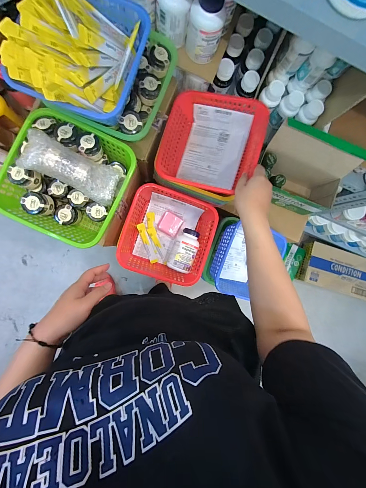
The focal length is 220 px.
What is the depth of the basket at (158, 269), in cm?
60.1
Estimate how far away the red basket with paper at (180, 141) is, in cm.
54.6
